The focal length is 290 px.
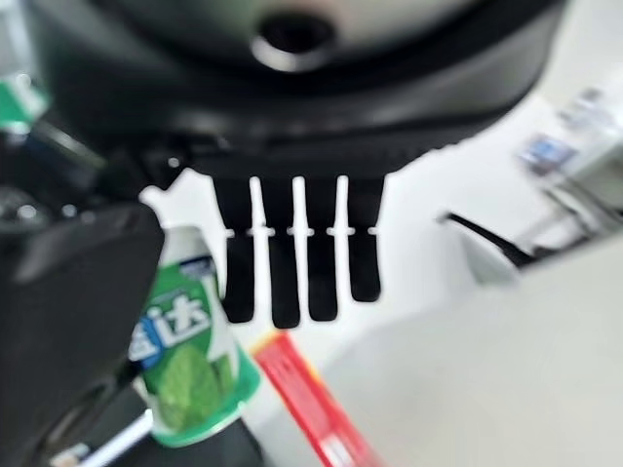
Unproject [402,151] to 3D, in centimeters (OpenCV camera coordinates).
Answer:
(2.0, -1.8, 6.6)

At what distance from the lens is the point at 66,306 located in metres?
0.054

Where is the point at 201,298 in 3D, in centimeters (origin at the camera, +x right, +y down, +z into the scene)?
(-4.2, 2.5, 11.2)

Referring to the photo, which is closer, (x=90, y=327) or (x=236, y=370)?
(x=90, y=327)

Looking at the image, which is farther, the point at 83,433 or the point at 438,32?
the point at 83,433

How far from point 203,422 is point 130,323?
0.204ft

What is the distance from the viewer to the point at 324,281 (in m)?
0.129

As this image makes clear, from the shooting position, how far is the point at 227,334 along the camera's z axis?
0.374 ft

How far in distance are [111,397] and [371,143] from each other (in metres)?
0.093

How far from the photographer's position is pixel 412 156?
70mm

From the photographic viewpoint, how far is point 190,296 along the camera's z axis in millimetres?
111

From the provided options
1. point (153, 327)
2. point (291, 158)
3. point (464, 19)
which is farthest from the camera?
point (153, 327)

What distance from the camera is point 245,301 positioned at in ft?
0.395

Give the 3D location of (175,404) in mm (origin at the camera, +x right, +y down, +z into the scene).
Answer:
(-48, 61, 102)

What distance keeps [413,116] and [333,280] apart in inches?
3.36

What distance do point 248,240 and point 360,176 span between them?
6.0 centimetres

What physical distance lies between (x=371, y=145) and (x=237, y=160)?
31 millimetres

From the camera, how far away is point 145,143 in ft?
0.205

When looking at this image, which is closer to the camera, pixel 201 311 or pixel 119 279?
pixel 119 279

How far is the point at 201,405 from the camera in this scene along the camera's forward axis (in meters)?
0.105

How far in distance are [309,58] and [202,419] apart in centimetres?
11.8

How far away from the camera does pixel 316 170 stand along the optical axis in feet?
0.251

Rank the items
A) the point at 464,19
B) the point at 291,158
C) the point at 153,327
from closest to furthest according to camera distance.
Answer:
the point at 464,19, the point at 291,158, the point at 153,327
